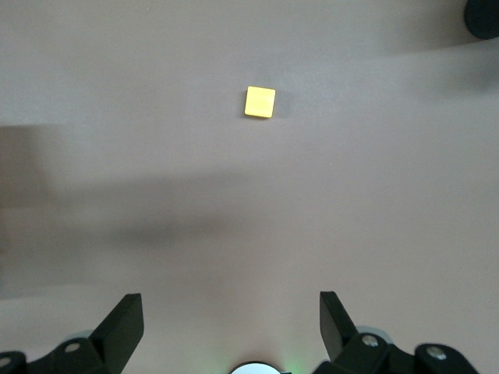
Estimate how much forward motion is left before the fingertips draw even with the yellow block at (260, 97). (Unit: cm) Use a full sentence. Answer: Counting only the direction the gripper points, the yellow block at (260, 97) is ahead of the jaw tips by 40.0 cm.
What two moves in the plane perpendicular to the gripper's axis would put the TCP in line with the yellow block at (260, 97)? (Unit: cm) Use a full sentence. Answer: The gripper should go 3.1 cm to the right and 17.7 cm up.
